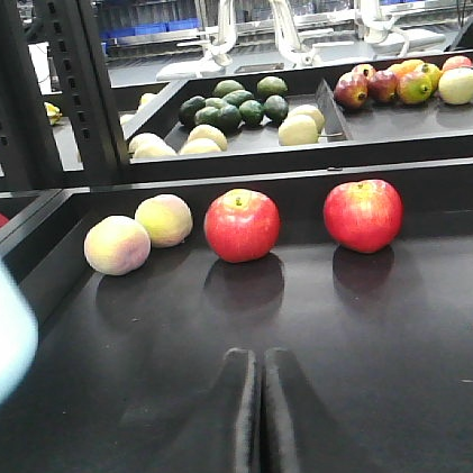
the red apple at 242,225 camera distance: 682 millimetres
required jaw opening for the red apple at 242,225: 96 millimetres
